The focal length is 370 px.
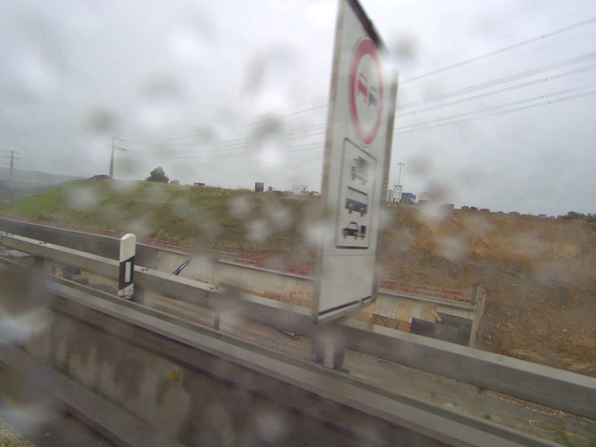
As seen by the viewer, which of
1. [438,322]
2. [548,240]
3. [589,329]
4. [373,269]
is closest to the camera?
[373,269]

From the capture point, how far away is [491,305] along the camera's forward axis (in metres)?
41.3

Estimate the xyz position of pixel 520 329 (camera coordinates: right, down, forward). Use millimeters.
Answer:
(23033, 10618, 39274)

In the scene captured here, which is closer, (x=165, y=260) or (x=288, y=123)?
(x=288, y=123)

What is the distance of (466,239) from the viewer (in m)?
48.2

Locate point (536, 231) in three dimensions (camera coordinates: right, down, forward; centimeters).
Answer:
(3169, 113, 5082)

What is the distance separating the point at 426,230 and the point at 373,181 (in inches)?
1790

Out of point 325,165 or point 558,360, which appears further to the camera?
point 558,360

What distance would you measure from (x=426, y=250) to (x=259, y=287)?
785 inches

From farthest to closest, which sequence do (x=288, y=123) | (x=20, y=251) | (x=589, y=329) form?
(x=589, y=329) > (x=20, y=251) > (x=288, y=123)

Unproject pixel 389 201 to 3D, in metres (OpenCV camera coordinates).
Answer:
(0.77, -0.18, 3.17)

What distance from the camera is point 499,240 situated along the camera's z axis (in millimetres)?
51095

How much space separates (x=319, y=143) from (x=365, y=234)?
819mm

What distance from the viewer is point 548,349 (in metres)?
37.0

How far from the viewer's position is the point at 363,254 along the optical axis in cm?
287

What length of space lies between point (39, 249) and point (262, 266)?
4074cm

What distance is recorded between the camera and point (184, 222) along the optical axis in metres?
66.0

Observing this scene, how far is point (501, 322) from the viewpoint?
39.8 metres

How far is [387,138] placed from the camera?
124 inches

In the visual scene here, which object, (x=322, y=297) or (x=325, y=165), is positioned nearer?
(x=325, y=165)

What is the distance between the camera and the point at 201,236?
195 feet

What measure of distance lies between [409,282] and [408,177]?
34070 mm

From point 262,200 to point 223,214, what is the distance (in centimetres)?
717
